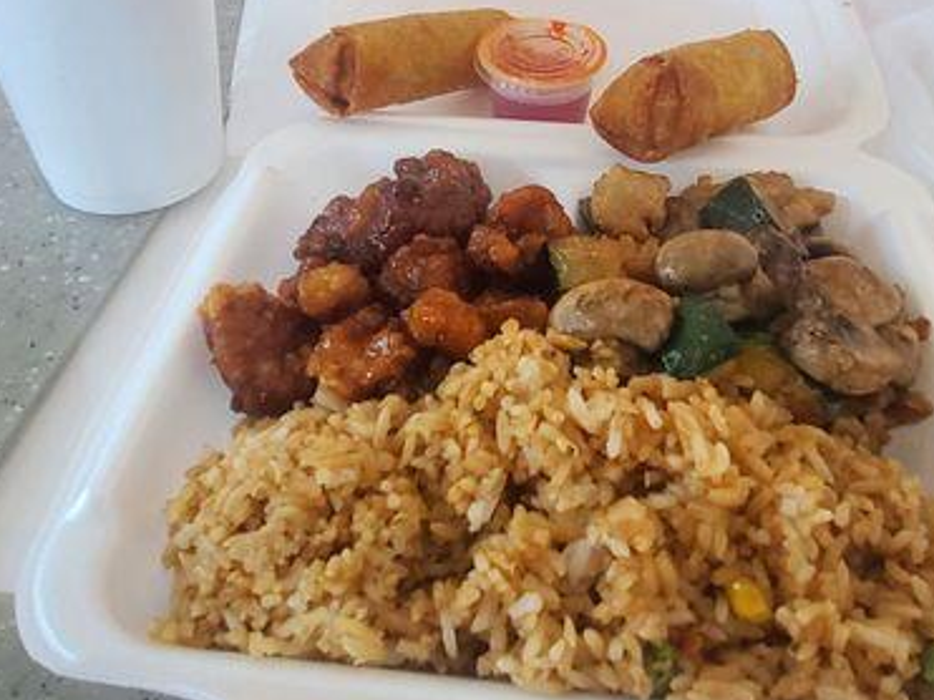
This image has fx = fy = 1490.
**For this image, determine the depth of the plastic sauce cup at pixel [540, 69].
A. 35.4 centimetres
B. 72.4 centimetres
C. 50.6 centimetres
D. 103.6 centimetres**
C.

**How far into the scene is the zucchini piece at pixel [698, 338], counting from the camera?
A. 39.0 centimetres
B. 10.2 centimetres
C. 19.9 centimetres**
A.

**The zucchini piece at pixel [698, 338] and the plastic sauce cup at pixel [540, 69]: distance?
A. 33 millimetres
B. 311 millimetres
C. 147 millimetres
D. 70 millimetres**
C.

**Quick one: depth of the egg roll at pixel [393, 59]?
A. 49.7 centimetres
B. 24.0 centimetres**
A.

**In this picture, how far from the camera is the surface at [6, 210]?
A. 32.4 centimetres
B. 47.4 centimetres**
B.

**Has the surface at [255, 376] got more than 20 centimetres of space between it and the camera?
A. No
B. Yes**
B.

